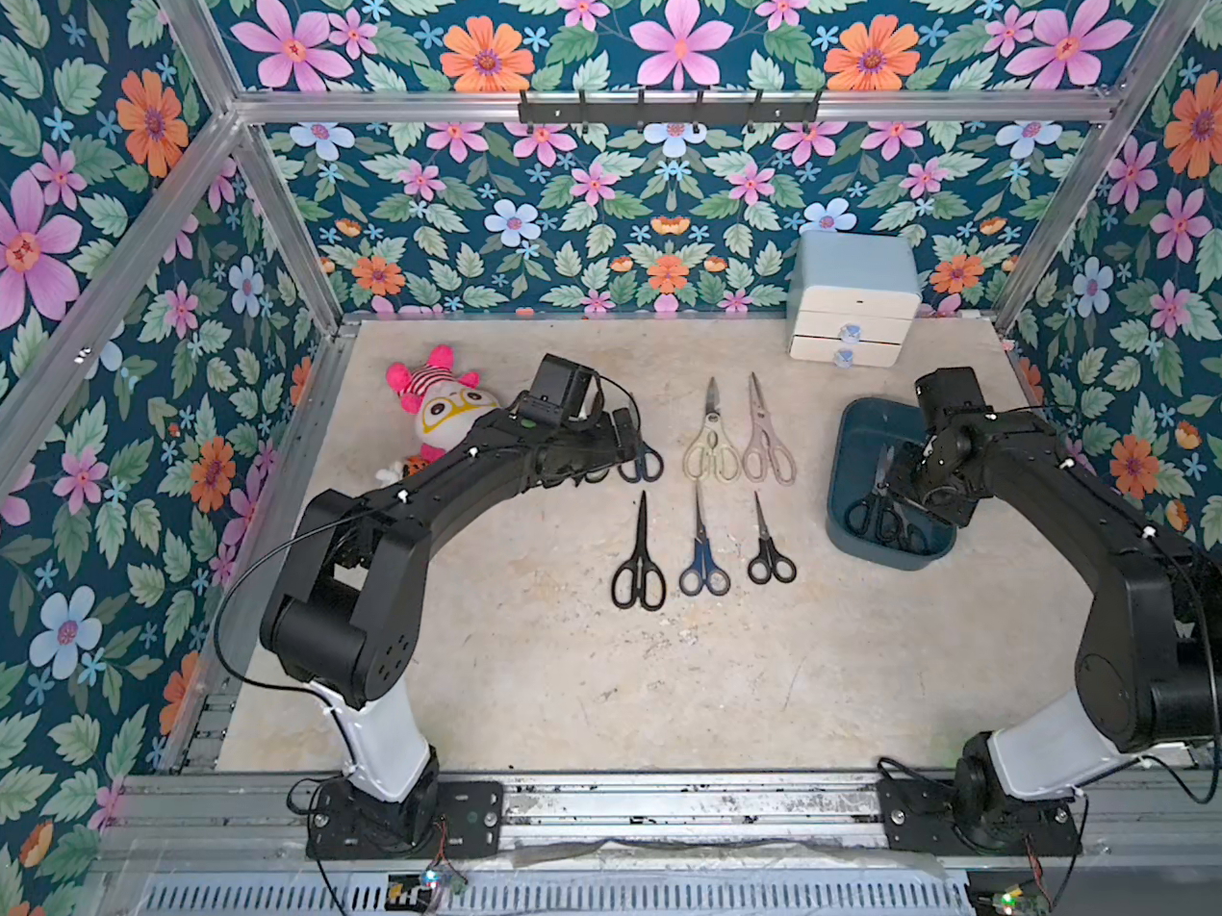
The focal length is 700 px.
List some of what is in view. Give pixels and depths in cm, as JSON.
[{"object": "cream yellow scissors", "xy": [712, 451], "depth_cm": 104.6}, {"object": "pink scissors", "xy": [766, 455], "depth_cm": 105.2}, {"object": "small black scissors", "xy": [768, 563], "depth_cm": 93.7}, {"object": "small white drawer cabinet", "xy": [851, 296], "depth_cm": 106.0}]
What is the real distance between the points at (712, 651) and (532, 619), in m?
0.230
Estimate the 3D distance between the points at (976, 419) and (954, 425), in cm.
2.6
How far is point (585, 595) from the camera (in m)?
0.916
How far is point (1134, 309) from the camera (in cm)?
95.7
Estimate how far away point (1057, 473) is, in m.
0.576
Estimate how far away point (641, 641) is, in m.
0.881
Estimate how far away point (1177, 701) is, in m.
0.454
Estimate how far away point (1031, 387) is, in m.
1.191
